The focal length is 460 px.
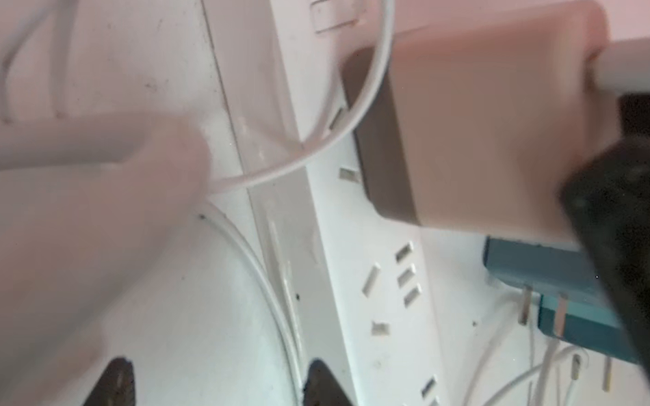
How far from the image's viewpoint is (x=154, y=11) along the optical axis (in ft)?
0.32

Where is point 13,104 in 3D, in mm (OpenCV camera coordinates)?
(-61, -18, 78)

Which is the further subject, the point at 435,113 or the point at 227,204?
the point at 227,204

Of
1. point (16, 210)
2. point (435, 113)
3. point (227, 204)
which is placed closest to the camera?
point (16, 210)

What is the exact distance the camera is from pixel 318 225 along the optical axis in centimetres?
12.0

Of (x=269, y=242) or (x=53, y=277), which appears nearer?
(x=53, y=277)

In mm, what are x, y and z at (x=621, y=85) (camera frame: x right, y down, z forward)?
(47, -19, 88)

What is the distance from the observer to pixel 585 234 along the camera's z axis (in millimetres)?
93

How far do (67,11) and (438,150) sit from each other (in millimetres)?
84

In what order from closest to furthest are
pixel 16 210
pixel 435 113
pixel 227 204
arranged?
pixel 16 210 < pixel 435 113 < pixel 227 204

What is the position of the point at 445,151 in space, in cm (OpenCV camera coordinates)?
(2.4, -1.1, 10.5)

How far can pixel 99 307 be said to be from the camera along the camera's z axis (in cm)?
9.8

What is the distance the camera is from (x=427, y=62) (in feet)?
0.32

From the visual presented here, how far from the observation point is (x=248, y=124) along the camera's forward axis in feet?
0.39

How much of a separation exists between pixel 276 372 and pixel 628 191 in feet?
0.32

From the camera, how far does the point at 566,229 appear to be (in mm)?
102

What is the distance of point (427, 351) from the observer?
154 mm

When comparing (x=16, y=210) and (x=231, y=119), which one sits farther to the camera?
(x=231, y=119)

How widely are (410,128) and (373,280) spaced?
4.3 centimetres

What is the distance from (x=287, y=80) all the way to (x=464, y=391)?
0.17 metres

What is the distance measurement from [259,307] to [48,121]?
76mm

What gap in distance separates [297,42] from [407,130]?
0.099 feet

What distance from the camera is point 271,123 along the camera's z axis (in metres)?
0.11
